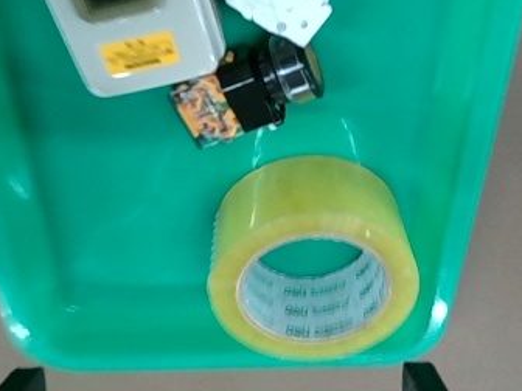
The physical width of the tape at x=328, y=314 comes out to 10.2 centimetres.
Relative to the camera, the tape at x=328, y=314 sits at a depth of 35.4 centimetres.
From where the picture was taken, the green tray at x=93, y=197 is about 34.1 centimetres away.
